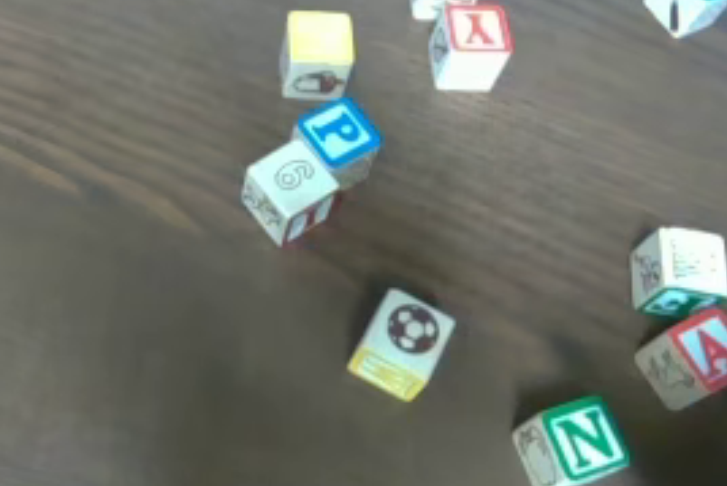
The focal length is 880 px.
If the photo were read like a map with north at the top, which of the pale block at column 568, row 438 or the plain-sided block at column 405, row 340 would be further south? the pale block
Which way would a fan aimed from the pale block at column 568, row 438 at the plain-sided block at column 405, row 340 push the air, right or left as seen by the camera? left
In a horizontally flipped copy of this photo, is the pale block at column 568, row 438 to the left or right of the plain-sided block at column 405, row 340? left
